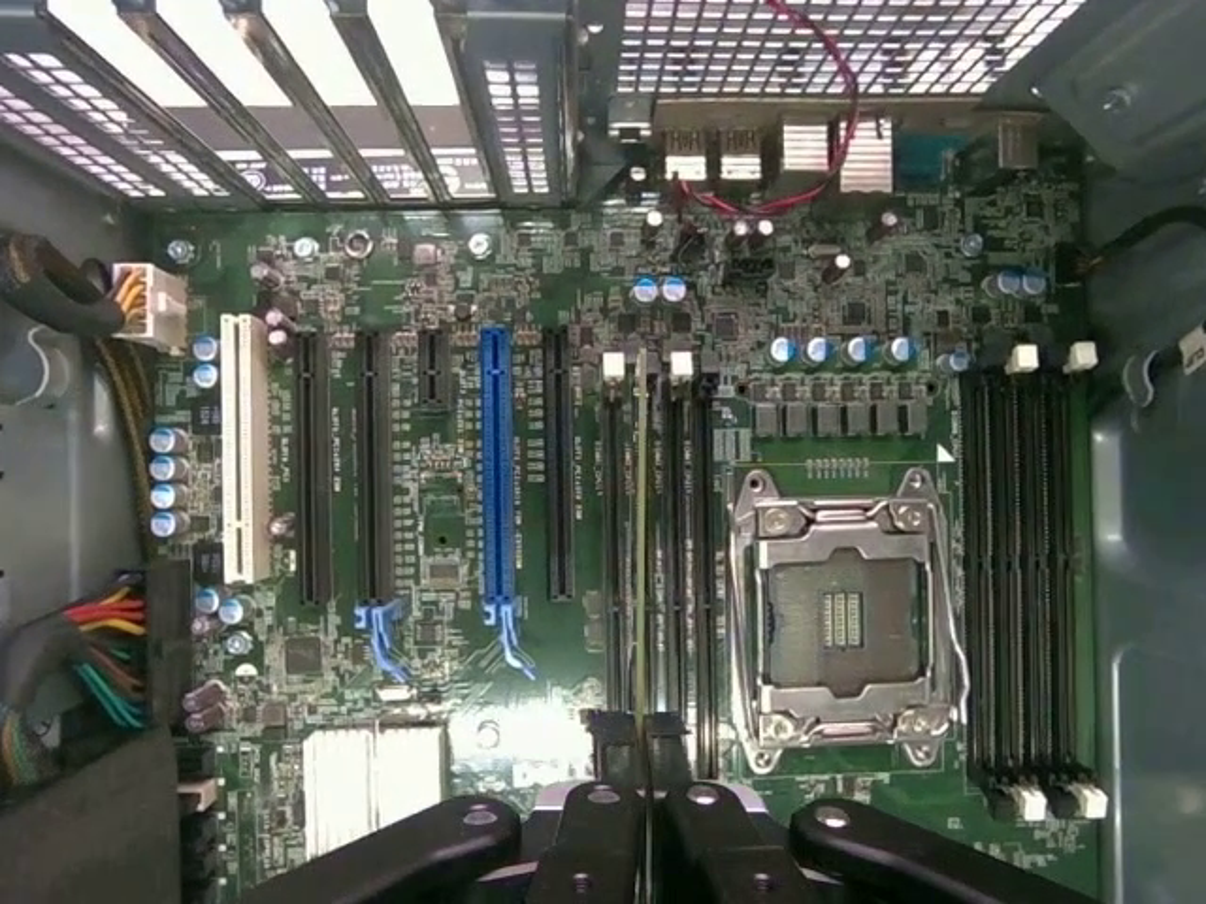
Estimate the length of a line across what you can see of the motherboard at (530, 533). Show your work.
True size ≈ 31.6 cm
Opposite edges: (160, 541), (1085, 522)
Apparent size = √((1085 - 160)² + (541 - 522)²) = 925 px
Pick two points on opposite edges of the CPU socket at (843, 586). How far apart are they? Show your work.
True size ≈ 8.3 cm
Opposite edges: (839, 497), (851, 742)
Apparent size = √((851 - 839)² + (742 - 497)²) = 245 px
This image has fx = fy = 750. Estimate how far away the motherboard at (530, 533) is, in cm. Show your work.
Depth = focal length · true size / apparent size = 750 · 31.6 / 925 = 25.6 cm
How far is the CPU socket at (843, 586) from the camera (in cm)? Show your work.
Depth = focal length · true size / apparent size = 750 · 8.3 / 245 = 25.4 cm
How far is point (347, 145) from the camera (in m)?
0.20
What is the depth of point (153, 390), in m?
0.24
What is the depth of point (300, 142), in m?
0.20
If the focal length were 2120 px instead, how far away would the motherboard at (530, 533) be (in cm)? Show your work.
Depth = focal length · true size / apparent size = 2120 · 31.6 / 925 = 72.4 cm
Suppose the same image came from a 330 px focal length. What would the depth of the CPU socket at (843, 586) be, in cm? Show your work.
Depth = focal length · true size / apparent size = 330 · 8.3 / 245 = 11.2 cm
